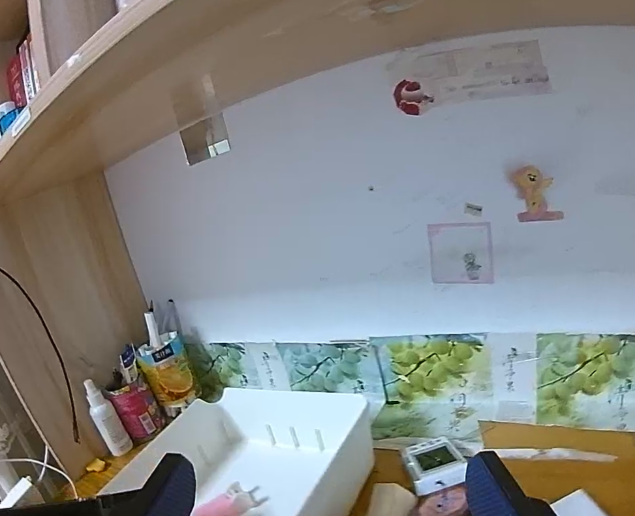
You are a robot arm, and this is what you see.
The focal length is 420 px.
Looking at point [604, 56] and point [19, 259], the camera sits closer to point [604, 56].
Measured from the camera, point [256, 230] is 0.63 m away.
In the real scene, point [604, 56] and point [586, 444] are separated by 0.41 m, point to point.
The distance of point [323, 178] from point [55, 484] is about 0.71 m.
